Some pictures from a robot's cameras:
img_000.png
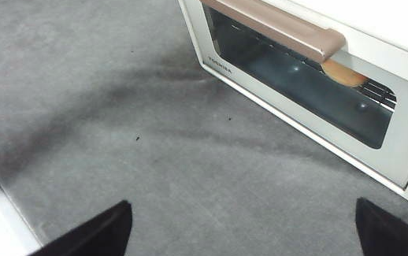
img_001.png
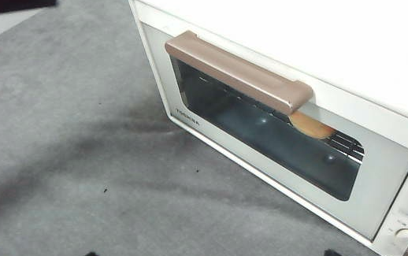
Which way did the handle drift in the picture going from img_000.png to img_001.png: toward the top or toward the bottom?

toward the bottom

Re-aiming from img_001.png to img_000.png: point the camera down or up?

down

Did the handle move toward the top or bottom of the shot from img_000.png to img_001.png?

bottom

